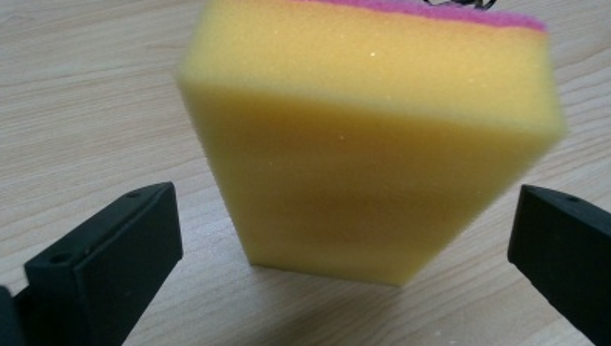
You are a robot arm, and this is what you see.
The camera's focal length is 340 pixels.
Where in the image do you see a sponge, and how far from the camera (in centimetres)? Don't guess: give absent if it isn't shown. (x=369, y=136), 6 centimeters
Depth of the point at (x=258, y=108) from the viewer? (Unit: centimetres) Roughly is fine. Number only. 6
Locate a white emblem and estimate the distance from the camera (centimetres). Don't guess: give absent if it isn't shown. absent
